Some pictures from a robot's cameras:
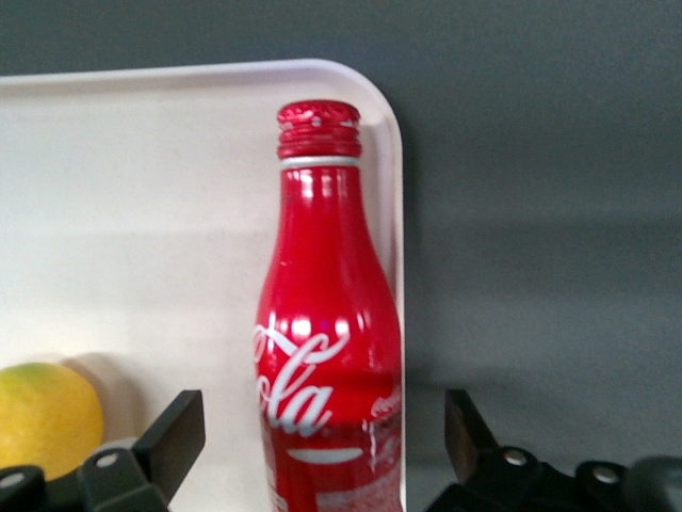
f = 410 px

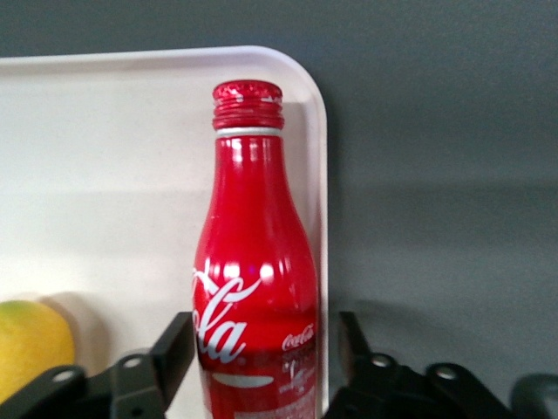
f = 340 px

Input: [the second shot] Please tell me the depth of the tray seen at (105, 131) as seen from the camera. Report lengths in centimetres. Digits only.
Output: 17.3
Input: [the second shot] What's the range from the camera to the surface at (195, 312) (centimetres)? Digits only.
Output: 13.5
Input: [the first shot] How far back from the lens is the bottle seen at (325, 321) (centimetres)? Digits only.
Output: 12.8
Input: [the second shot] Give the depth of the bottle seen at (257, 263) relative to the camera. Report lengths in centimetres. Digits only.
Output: 12.4
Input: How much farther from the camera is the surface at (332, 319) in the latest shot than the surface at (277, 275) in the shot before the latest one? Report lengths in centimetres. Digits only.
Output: 3.8
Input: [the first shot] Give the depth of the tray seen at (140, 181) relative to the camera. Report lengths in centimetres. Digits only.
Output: 17.9
